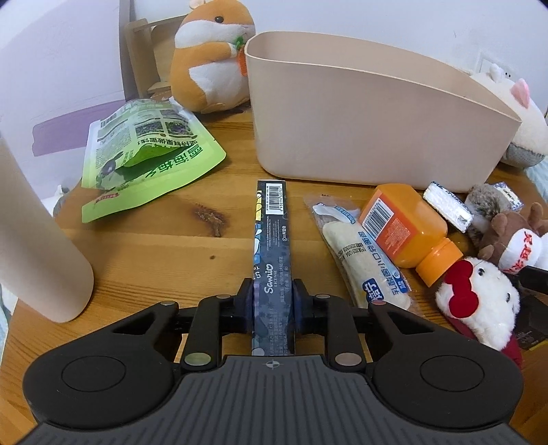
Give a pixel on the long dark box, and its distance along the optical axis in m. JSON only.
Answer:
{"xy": [273, 240], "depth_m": 0.159}

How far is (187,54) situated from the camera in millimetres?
248

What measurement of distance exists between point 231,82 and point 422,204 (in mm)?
257

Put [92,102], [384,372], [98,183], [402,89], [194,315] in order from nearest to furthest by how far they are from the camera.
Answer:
1. [384,372]
2. [194,315]
3. [402,89]
4. [98,183]
5. [92,102]

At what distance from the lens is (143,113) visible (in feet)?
0.938

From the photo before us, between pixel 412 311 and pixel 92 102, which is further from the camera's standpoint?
pixel 92 102

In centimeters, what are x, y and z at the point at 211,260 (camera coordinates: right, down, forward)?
(-4.7, 2.8, 18.9)

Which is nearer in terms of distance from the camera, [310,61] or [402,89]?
[402,89]

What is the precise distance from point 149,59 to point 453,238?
22.99 inches

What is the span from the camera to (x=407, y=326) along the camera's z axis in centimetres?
7.9

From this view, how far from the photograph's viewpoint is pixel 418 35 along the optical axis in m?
0.370

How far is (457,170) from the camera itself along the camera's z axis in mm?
208

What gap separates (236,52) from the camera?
0.261m

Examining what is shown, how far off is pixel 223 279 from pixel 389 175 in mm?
174

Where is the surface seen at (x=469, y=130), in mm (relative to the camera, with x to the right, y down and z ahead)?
(174, -83, 165)

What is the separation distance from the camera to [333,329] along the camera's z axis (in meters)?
0.079

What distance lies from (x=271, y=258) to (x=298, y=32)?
1.014 feet

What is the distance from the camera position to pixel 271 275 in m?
0.143
